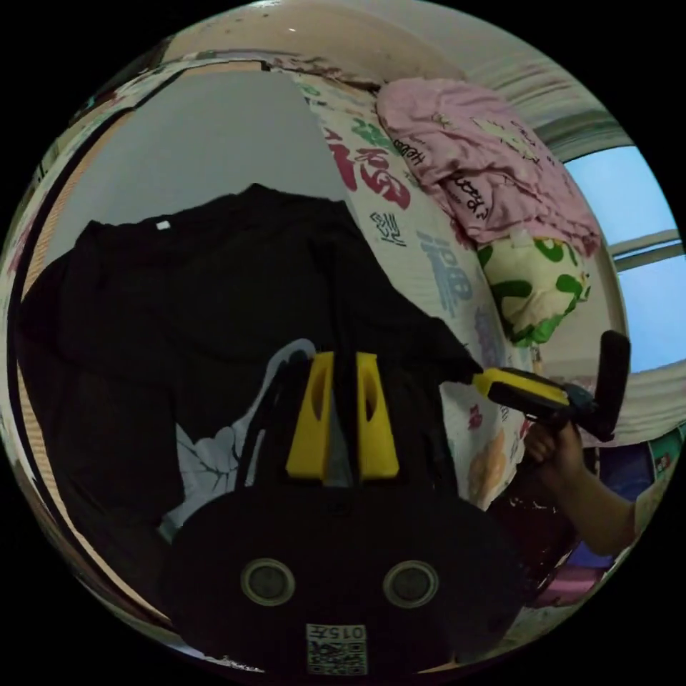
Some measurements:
Q: How far away does the spot at x=457, y=289 sit from the point where this was shot?
A: 38.5 cm.
Q: For this image, determine the depth of the spot at x=459, y=310.
A: 37.2 cm.
Q: What's the distance from my viewpoint to the spot at x=466, y=439?
A: 34.5 cm.
